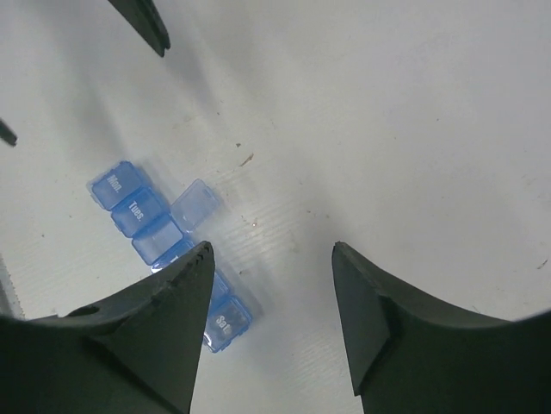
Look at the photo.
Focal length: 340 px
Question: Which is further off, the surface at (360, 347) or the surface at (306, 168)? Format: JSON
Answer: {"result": "surface at (306, 168)"}

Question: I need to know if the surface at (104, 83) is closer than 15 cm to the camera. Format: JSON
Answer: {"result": false}

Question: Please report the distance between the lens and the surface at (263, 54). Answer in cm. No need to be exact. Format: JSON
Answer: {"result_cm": 31}

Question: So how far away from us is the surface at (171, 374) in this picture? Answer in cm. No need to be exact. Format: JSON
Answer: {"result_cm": 9}

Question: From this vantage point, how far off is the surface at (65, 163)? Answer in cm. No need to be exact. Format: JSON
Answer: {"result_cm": 30}

